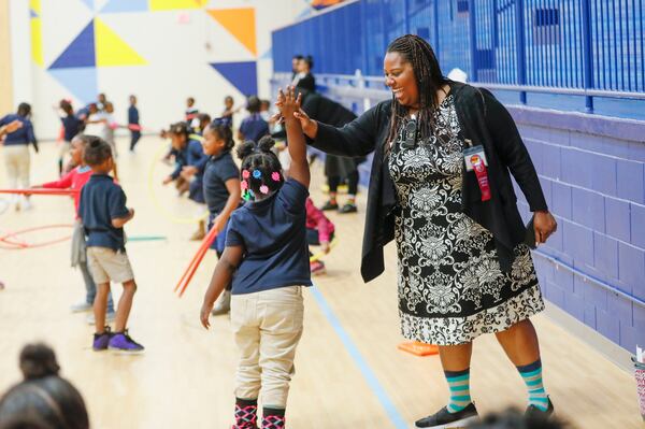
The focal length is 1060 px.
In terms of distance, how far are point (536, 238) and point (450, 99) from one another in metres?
0.79

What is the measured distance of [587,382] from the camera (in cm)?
644

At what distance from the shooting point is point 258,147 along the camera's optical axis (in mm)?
5836

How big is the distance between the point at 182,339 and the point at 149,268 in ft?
11.1

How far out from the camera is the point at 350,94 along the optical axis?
17.7 meters

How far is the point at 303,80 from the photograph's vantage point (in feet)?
53.1

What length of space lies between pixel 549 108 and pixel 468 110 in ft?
10.3

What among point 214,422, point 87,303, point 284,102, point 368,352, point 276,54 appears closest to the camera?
point 284,102

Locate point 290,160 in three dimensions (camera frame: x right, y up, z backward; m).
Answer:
(-0.16, 0.27, -5.24)

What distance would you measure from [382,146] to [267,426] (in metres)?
1.51

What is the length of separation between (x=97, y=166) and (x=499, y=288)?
356 centimetres

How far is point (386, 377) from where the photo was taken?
22.6 ft

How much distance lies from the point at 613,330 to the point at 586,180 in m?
1.07

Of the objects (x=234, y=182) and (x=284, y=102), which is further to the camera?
(x=234, y=182)

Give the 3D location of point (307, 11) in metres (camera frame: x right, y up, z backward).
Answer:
(-0.46, 6.48, -33.91)

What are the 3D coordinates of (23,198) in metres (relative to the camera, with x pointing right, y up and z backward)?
(-5.06, 0.27, -17.94)

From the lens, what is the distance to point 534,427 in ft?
5.82

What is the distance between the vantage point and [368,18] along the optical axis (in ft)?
55.7

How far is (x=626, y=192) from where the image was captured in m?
6.60

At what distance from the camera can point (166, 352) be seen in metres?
7.97

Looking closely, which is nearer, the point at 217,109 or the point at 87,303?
the point at 87,303

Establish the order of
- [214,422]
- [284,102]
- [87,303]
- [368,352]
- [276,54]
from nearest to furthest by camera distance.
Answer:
[284,102] < [214,422] < [368,352] < [87,303] < [276,54]

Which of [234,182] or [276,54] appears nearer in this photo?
[234,182]
